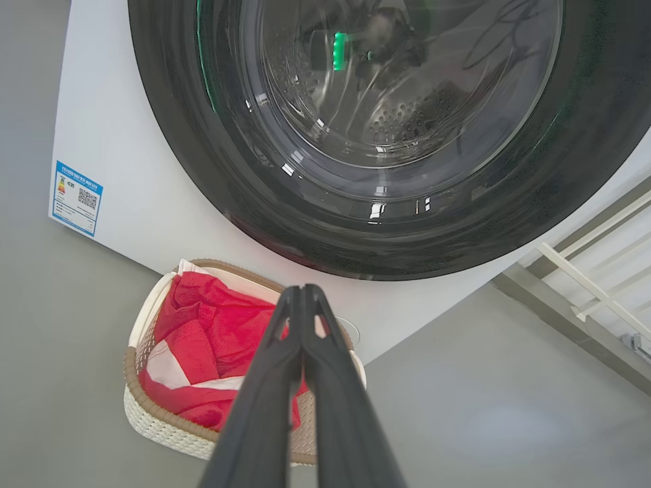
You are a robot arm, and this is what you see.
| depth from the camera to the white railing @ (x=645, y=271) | 121.7 centimeters |
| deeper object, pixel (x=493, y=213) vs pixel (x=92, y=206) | pixel (x=92, y=206) |
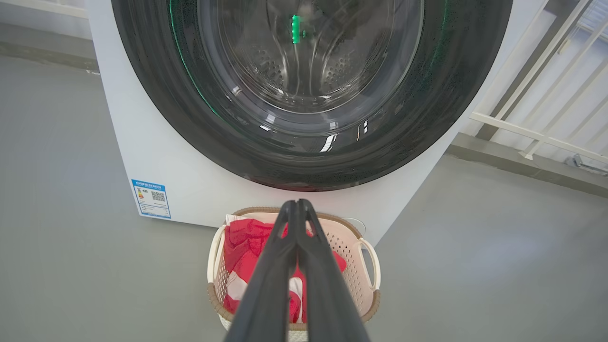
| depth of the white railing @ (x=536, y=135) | 116.4 centimeters |
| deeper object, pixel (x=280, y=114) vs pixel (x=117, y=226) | pixel (x=117, y=226) |
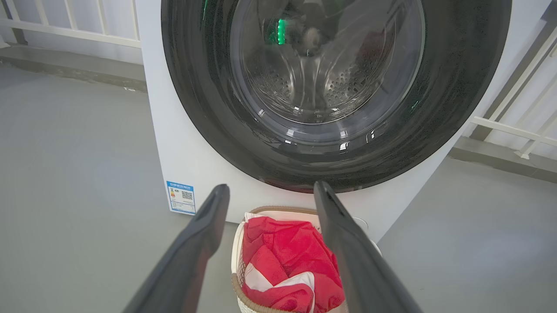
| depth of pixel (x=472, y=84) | 28.5 centimeters |
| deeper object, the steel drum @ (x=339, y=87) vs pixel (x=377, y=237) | pixel (x=377, y=237) |
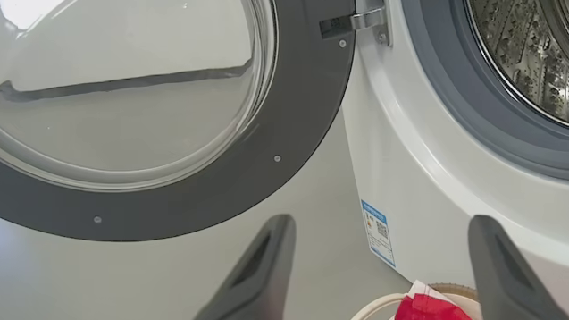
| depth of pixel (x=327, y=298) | 66.2 centimeters |
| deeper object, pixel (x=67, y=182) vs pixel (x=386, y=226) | pixel (x=386, y=226) |
